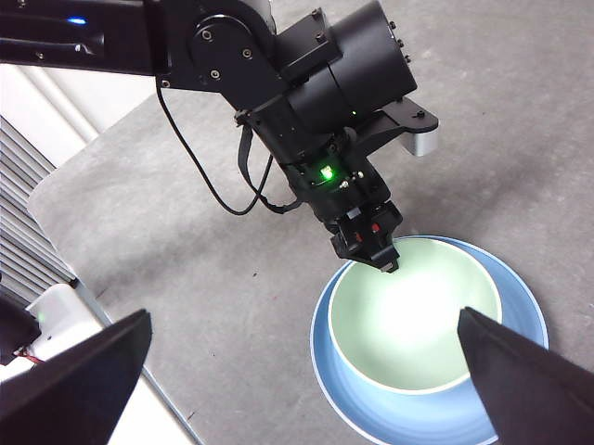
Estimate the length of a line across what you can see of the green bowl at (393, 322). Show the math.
True span ≈ 13.3 cm
Edge pixels: (372, 381), (452, 246)
Apparent span = sqrt((452 - 372)^2 + (381 - 246)^2) = 157 px
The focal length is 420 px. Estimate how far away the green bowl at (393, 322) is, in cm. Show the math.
Distance = focal length * true span / apparent span = 420 * 13.3 / 157 = 35.6 cm
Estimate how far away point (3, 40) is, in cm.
22.3
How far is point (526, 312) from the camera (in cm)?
35.9
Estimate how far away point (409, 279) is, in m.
0.387
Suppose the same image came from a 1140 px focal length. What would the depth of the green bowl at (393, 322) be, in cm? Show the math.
Distance = focal length * true span / apparent span = 1140 * 13.3 / 157 = 96.6 cm
